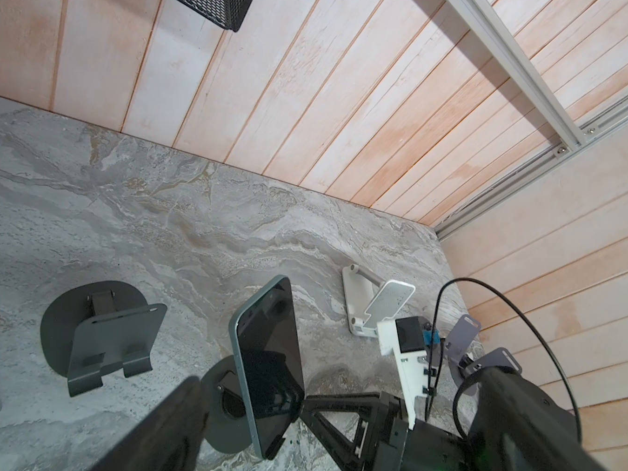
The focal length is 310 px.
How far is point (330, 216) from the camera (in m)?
0.605
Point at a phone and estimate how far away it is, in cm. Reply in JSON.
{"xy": [263, 328], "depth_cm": 26.4}
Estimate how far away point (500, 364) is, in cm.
55.3
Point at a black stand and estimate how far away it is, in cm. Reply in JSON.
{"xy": [101, 325], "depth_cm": 22.8}
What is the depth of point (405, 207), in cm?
78.6
